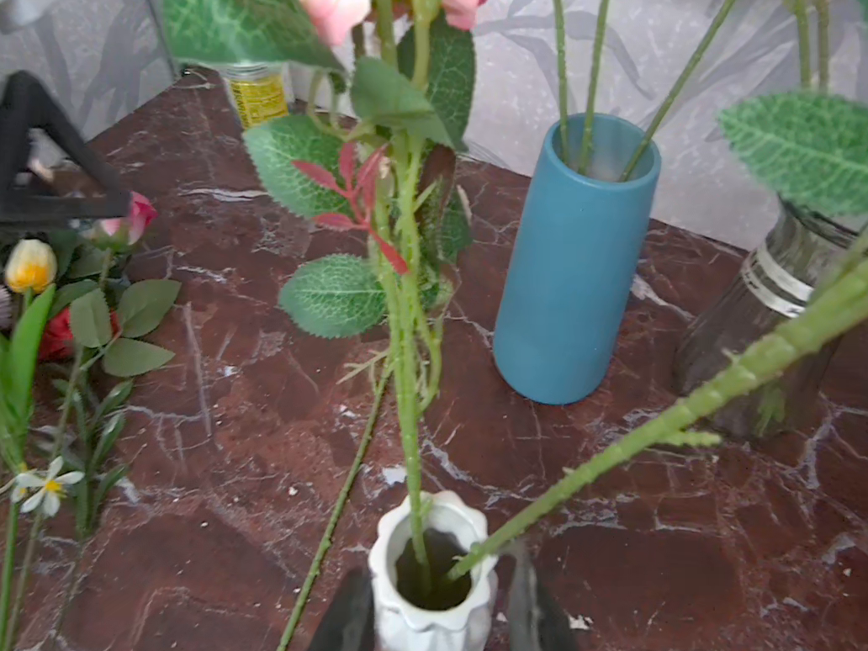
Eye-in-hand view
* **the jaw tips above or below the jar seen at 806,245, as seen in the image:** Below
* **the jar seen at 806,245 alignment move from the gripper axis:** Right: 219 mm and down: 52 mm
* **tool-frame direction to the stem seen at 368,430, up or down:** Down
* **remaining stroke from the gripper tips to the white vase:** 84 mm
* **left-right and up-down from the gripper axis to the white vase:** Left: 4 mm and down: 148 mm
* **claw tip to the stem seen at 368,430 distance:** 377 mm
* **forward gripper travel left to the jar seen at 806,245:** 249 mm
